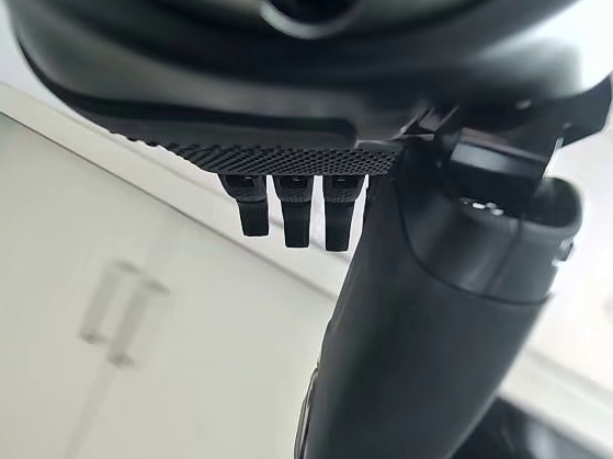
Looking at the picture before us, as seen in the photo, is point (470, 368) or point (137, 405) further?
point (137, 405)

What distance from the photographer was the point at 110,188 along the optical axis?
0.554 meters

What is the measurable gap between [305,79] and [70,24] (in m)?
0.032

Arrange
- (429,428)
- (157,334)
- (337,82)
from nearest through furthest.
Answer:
(337,82)
(429,428)
(157,334)

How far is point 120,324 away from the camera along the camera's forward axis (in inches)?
20.44

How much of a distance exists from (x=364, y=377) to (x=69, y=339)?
63.4 cm

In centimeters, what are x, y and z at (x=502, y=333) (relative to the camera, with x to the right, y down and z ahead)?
(3.6, 1.9, 5.9)

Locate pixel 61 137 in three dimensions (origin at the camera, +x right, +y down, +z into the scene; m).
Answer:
(-0.402, -0.151, 0.575)

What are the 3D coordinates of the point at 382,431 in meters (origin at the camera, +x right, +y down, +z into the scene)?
(0.018, 0.047, 0.076)

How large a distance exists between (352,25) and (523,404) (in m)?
0.419

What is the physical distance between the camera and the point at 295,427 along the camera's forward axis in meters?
0.420

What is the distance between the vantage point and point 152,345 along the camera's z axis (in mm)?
498

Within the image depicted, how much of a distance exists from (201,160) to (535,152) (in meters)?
0.075

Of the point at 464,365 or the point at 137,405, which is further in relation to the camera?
the point at 137,405

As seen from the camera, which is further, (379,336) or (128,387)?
(128,387)

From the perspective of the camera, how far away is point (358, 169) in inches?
3.43

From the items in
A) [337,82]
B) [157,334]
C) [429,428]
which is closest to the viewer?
[337,82]

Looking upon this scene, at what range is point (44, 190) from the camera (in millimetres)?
602

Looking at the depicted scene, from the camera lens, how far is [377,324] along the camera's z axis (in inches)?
2.60

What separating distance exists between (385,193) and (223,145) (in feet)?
0.110

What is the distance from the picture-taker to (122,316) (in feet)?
1.706

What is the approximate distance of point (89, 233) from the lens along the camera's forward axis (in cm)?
55.8

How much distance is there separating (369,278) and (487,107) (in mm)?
37
